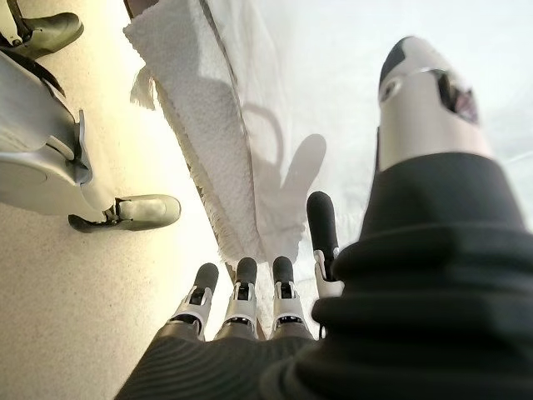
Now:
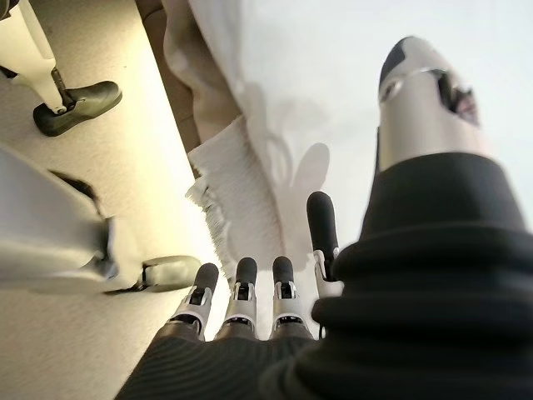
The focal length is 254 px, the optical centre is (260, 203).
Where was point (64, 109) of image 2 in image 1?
[20, 40]
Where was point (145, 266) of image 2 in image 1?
[118, 200]
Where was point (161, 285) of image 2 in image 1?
[136, 220]
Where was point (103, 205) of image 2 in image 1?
hidden
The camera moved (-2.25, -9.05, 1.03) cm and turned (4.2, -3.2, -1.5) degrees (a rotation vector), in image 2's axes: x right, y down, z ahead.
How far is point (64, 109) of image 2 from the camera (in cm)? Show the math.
Same point in image 1: (20, 40)
Lens distortion: small
Without the rotation = (20, 40) rotated by (-4.2, 3.2, 1.5) degrees = (58, 67)
Parallax in y = 67 - 109 = -42 px
Pixels from centre = 67 - 203 = -136 px
Depth = (focal length * move down - pixels from centre * move ahead) / parallax = (254 * (-9.05) - (-136) * 1.03) / (-42) = (-2298.7 - (-140.08)) / (-42) = -2158.62 / (-42) = 51.4 cm
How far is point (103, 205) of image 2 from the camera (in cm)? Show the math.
Same point in image 1: hidden, so can't triangulate
Depth ~ 49.5 cm
